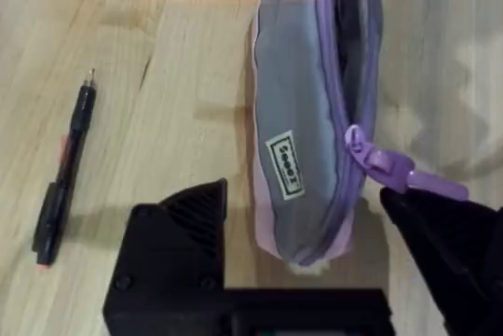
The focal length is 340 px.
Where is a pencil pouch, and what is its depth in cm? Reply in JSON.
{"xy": [317, 36], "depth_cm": 17.7}
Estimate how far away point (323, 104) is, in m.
0.176
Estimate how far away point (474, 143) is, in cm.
29.0
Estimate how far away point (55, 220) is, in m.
0.226
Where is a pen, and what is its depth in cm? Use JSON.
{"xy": [60, 189], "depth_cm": 23.1}
